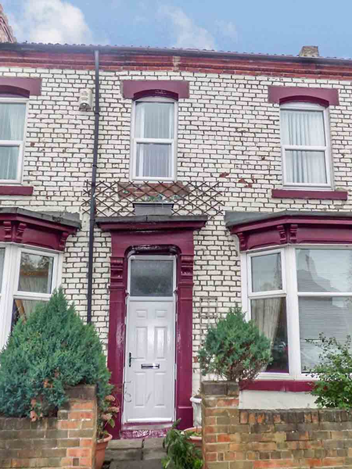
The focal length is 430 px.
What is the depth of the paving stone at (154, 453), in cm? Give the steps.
Opposite edges: (143, 454), (165, 453)
Actual span ≈ 28.9 cm
Span in pixels = √((165 - 143)² + (454 - 453)²) = 22 px
Distance from the camera = focal length · actual span / span in pixels = 430 · 28.9 / 22 = 564.9 cm
